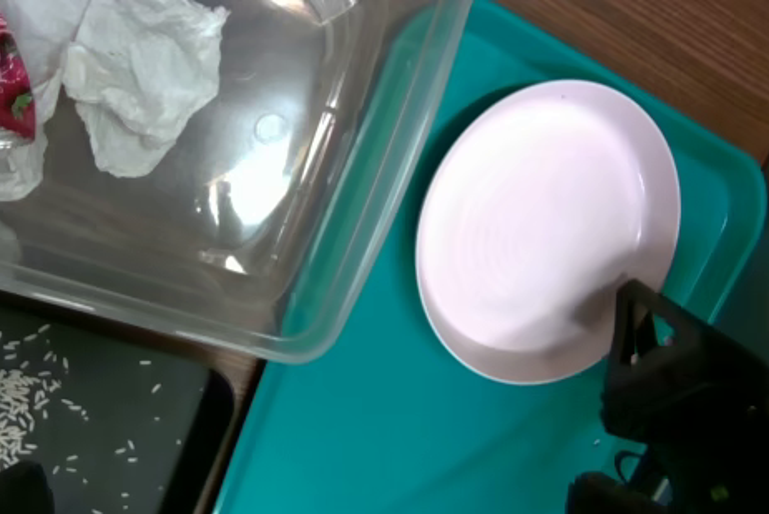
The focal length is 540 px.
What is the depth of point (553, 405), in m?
0.390
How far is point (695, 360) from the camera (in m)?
0.280
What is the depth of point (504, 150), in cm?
32.1
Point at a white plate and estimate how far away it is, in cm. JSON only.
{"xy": [550, 217], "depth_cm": 34.7}
